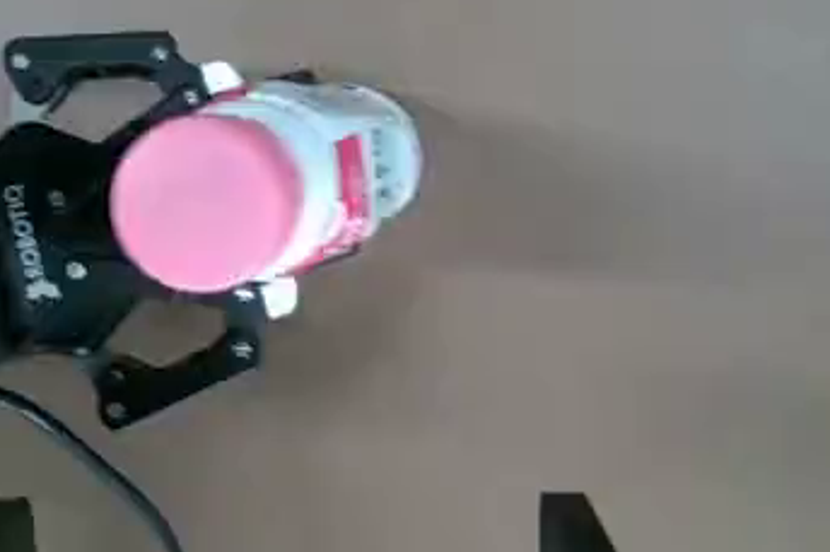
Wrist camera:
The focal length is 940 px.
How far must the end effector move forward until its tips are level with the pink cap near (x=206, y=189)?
56 millimeters
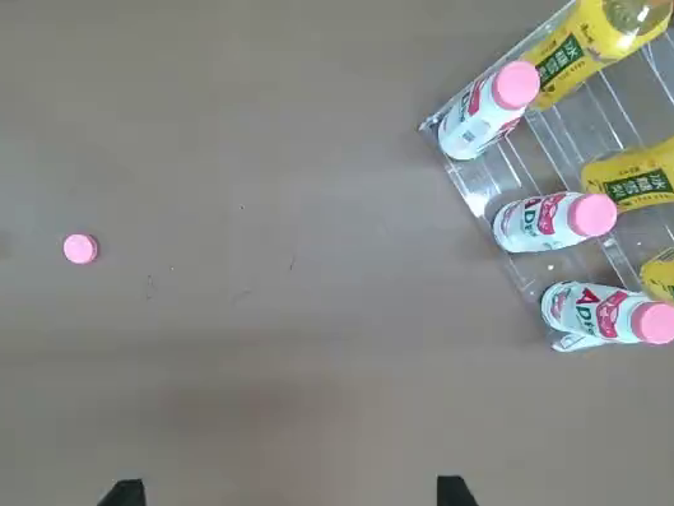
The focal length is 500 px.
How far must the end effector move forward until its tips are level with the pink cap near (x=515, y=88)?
319 millimeters
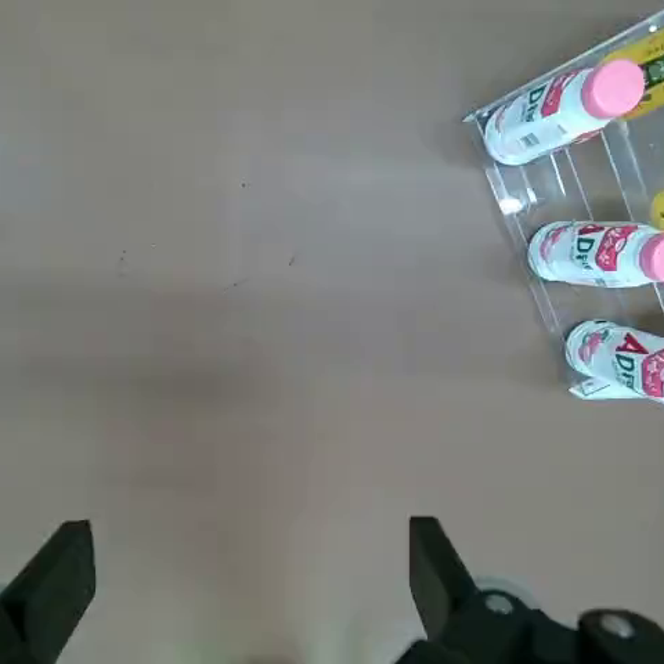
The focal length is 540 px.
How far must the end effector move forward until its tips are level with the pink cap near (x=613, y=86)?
271 millimeters
